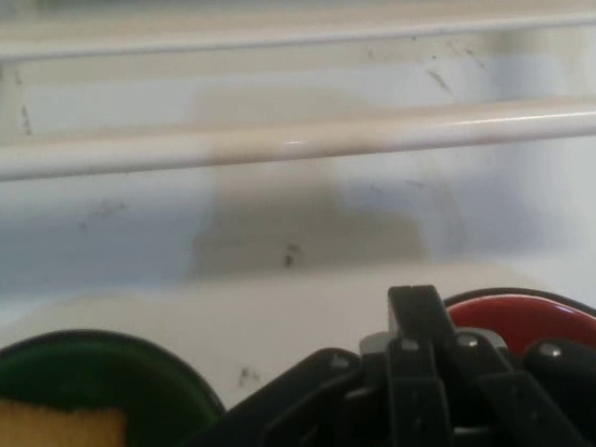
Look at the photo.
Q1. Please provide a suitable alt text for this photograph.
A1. A black gripper is positioned above a marked white surface, with a green and a red container nearby and pale horizontal bars across the top.

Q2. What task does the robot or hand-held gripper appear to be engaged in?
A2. It appears to be handling or sorting items among containers on a white surface, although the exact task is not certain.

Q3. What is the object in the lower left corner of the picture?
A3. It is a round, dark green container, resembling a bowl, with a tan item inside it.

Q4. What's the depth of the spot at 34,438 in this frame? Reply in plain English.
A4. I'd say 11.1 in.

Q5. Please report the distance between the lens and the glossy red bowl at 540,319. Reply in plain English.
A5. Maybe 12.4 in.

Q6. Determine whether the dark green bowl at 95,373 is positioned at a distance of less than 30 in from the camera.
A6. Yes.

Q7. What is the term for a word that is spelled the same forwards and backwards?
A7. Such a word is called a palindrome.

